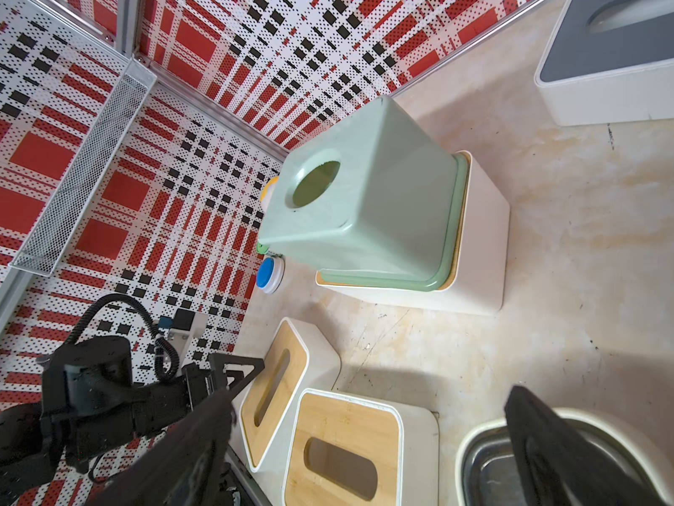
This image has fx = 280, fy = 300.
(1) What's the camera depth reading for point (x=667, y=399) in cm?
Solution: 17cm.
(2) Does point (x=157, y=257) or point (x=403, y=383) sit farther from the camera?
Solution: Point (x=157, y=257).
(3) What's the camera's distance to point (x=586, y=154) in cm?
Solution: 26cm.
(4) What's the spatial distance between point (x=586, y=154) and point (x=653, y=293) in cm?
Solution: 14cm.
(5) Report the point-to-point distance between point (x=667, y=399) and point (x=157, y=257). Report lengths in cm.
Solution: 87cm.
(6) i need the depth for point (x=440, y=337)
Report lengths in cm.
Solution: 32cm.
(7) How far into the scene is point (x=653, y=293), counting from the camera in cm?
Solution: 19cm.
